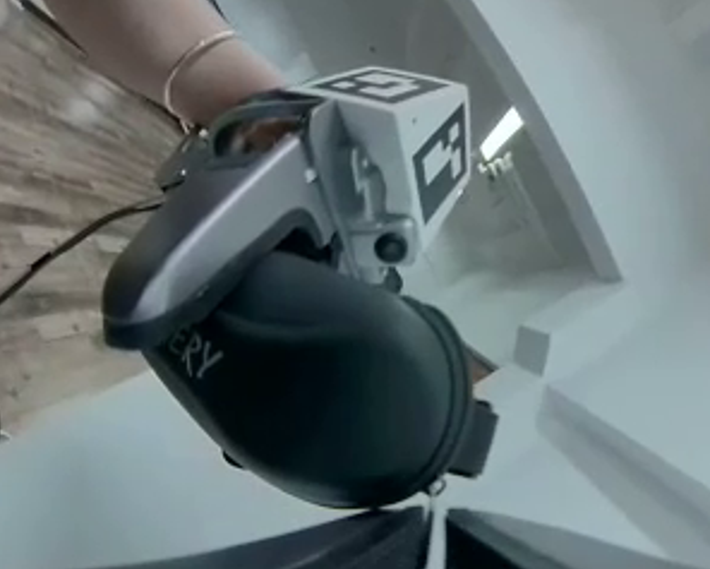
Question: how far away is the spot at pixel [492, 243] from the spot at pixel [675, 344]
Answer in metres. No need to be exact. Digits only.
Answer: 4.10

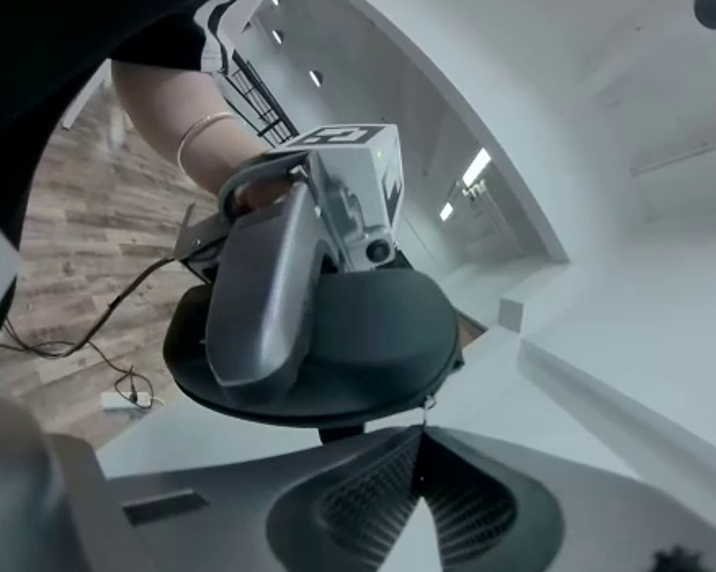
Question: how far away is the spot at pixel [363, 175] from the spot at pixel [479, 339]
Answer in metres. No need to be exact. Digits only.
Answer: 2.00

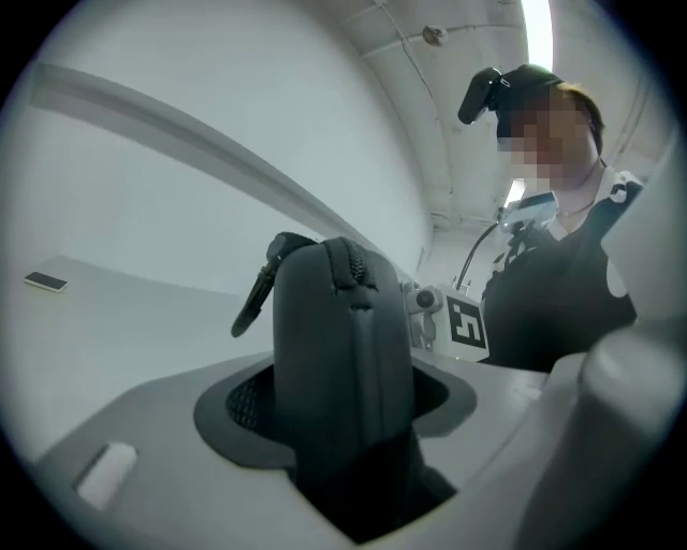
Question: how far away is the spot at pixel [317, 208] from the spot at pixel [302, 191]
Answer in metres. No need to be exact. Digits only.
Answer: 0.21

